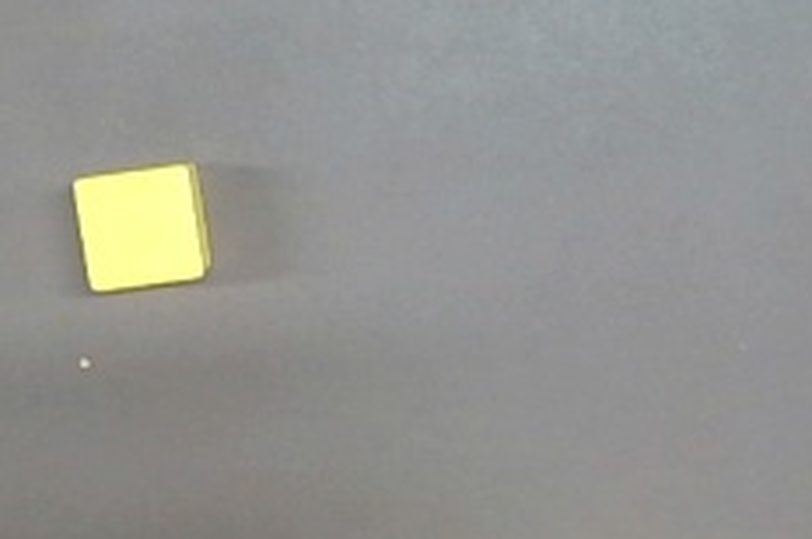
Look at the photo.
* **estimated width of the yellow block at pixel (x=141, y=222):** 5.3 cm
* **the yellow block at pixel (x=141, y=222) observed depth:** 58.1 cm
